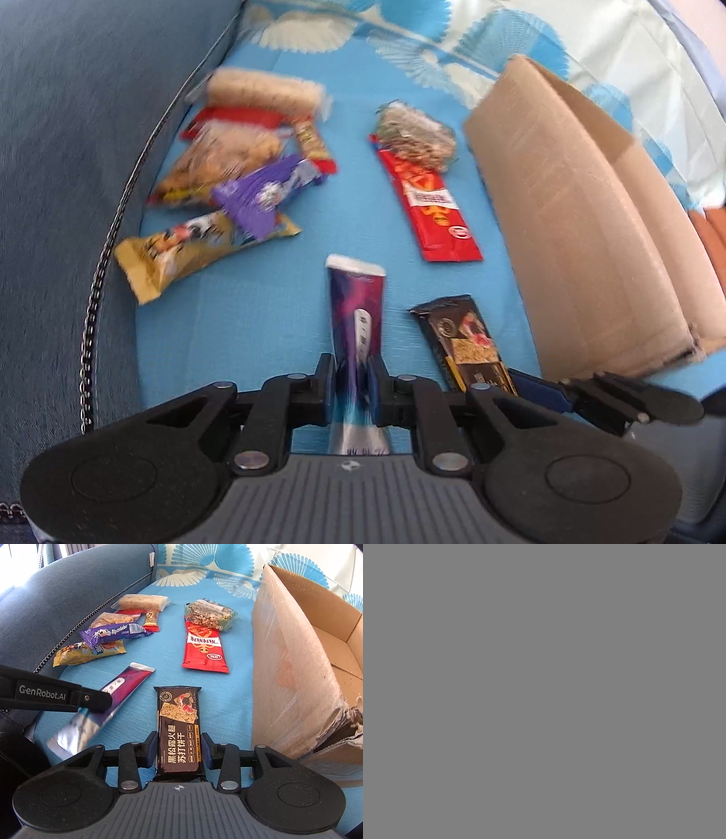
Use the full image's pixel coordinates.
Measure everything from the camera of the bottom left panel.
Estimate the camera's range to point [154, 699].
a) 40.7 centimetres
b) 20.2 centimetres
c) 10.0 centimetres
b
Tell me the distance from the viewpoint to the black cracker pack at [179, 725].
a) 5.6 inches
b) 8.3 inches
a
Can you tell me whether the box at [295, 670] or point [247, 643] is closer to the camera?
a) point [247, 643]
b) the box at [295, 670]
b
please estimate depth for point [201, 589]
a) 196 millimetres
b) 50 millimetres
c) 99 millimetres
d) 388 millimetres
d
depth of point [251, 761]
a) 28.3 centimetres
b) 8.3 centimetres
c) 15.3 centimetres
b
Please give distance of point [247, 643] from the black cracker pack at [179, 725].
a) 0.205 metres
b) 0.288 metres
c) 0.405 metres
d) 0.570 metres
a
